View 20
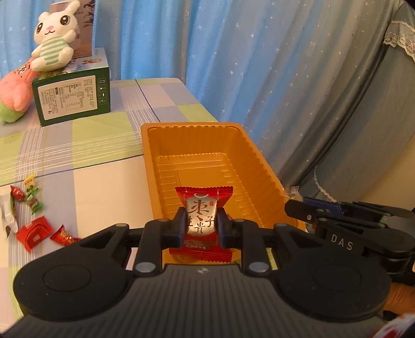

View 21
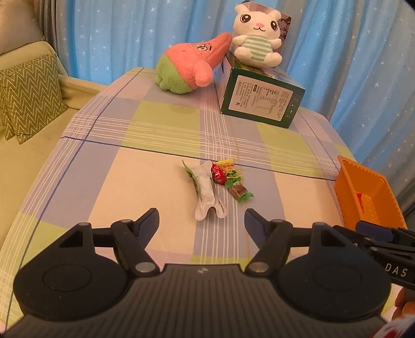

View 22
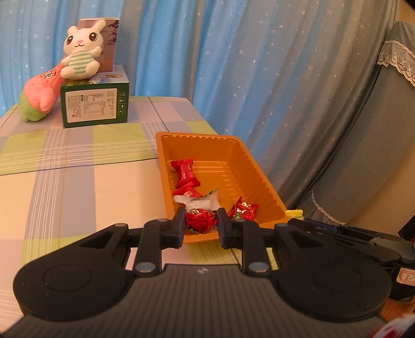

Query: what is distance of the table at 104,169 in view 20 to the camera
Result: About 336 millimeters.
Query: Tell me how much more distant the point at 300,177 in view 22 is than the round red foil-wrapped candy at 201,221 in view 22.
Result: About 1171 millimeters.
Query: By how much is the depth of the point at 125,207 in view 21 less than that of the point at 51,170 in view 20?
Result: 46 millimeters.
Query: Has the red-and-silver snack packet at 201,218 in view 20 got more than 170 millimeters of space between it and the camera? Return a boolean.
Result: False
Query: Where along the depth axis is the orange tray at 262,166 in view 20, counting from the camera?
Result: About 346 millimeters.
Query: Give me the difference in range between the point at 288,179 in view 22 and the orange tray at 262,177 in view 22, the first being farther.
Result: About 811 millimeters.
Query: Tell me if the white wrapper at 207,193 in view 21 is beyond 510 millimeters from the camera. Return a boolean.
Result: False
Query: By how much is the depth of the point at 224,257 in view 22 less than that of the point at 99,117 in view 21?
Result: 69 millimeters.
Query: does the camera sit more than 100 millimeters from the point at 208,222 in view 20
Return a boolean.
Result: True
